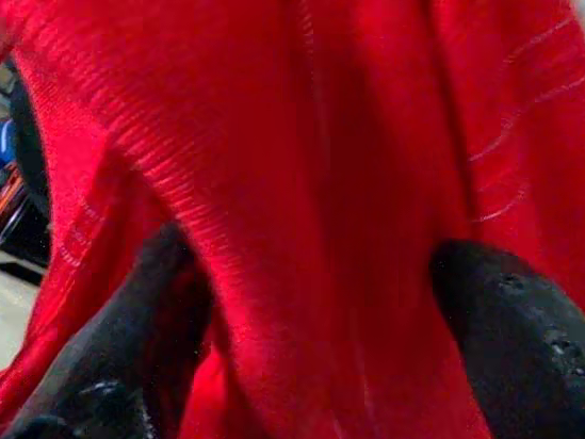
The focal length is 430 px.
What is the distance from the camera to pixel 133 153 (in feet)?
0.198

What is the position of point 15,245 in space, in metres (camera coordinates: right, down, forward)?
(-0.588, 0.056, 0.915)

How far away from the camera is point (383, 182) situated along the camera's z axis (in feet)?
0.320

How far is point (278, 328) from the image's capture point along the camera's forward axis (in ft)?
0.228

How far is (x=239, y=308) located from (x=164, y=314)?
0.44 inches

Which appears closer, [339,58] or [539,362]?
[539,362]

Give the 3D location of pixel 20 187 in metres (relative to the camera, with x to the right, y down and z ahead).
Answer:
(-0.578, -0.069, 0.917)

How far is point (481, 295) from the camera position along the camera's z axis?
0.258 feet

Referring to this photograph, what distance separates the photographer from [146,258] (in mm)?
72

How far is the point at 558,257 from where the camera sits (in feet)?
0.347

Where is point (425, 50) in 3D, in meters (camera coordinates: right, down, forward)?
(0.029, -0.036, 0.092)

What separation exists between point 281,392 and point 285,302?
0.018 meters

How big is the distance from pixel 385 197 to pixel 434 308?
0.029 metres

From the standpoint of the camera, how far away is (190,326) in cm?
7.0

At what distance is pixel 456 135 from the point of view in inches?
3.92

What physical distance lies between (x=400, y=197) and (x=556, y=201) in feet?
0.126

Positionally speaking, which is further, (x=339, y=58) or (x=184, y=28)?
(x=339, y=58)

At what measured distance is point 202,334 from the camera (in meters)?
0.074

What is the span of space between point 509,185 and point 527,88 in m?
0.022

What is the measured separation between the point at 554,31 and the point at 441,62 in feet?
0.078

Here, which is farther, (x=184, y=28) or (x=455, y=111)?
(x=455, y=111)
